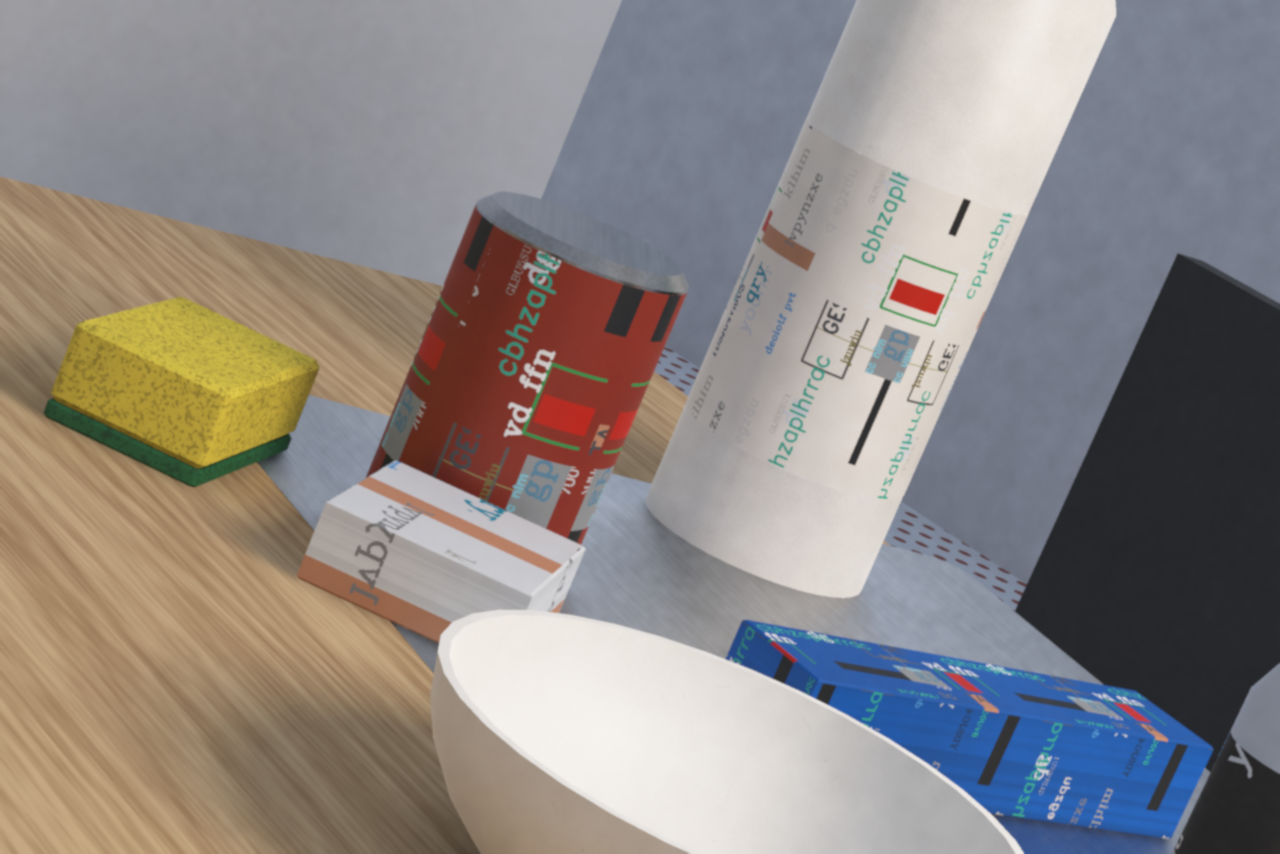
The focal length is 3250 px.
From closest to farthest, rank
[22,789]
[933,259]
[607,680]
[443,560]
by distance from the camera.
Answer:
[22,789] → [607,680] → [443,560] → [933,259]

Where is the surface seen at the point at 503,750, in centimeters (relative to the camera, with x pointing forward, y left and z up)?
(74.4, 3.1, -7.4)

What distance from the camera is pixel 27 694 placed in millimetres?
796

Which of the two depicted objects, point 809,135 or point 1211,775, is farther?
point 809,135

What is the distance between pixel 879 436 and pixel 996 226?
0.086 metres

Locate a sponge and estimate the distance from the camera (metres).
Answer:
(181, 389), 1.003 metres

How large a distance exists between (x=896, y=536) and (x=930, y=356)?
4.218m

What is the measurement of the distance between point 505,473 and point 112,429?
12.4 cm

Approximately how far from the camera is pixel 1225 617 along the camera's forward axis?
1.626 metres

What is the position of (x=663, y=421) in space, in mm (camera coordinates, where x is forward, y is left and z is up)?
(1357, -10, 2)

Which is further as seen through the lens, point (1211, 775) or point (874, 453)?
point (874, 453)

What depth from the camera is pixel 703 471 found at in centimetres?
118.3

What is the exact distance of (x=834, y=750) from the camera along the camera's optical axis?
0.868 meters

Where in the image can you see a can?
(535,360)

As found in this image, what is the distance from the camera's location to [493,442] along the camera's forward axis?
1030 mm

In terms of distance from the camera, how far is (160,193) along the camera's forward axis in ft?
4.721

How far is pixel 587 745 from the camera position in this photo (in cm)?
85.7

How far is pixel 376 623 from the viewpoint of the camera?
95.5cm

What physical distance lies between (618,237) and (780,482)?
0.145 m
